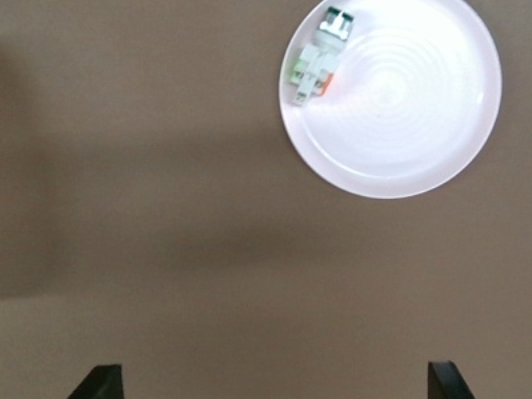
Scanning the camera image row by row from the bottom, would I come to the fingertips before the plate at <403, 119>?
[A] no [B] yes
B
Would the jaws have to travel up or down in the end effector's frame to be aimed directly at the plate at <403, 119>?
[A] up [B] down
A
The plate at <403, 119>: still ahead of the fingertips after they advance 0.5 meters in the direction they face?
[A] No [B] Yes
A
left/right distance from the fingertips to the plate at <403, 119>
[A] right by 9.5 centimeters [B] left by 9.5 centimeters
A
